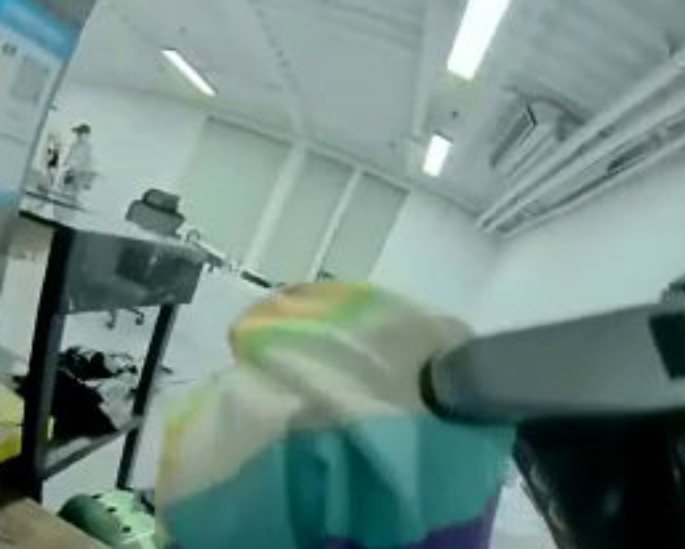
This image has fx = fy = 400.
<question>Work out how much farther the surface at (457, 222) lies from the camera than the surface at (550, 97) does.</question>
<answer>around 2.44 meters</answer>
<question>Between the surface at (550, 97) and the surface at (321, 70), what's the distance?</question>
<answer>around 2.20 meters</answer>
<question>How far away from the viewer does the surface at (427, 70) sit?</question>
<answer>around 3.12 meters</answer>
<question>Figure out whether the surface at (321, 70) or the surface at (579, 163) is nearer the camera.</question>
<answer>the surface at (579, 163)</answer>
<question>Depth of the surface at (534, 94) from the viewer?</question>
<answer>around 3.00 meters</answer>
<question>Can you tell if the surface at (214, 286) is more than 2 meters away from the camera? True or false?</question>
<answer>true</answer>
<question>What is the distance between the surface at (427, 70) and the surface at (457, 222), measured point to point?</question>
<answer>around 2.52 meters</answer>
